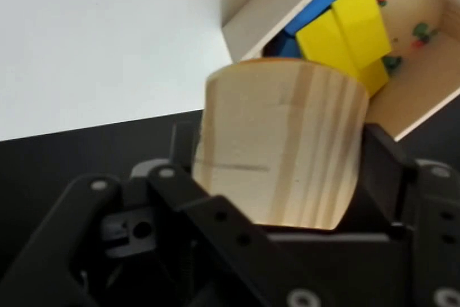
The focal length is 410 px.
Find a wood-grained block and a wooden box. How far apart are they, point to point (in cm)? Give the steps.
Wood-grained block: at (279, 143), depth: about 16.1 cm
Wooden box: at (411, 12), depth: about 30.4 cm
Difference in the image plane: about 15.1 cm
Depth difference = 30.4 - 16.1 = 14.3 cm
Distance = sqrt(difference in the image plane^2 + depth difference^2) = sqrt(15.1^2 + 14.3^2) = 20.8 cm
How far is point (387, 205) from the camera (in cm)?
13.8
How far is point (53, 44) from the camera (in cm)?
29.5
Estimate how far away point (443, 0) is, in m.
0.301
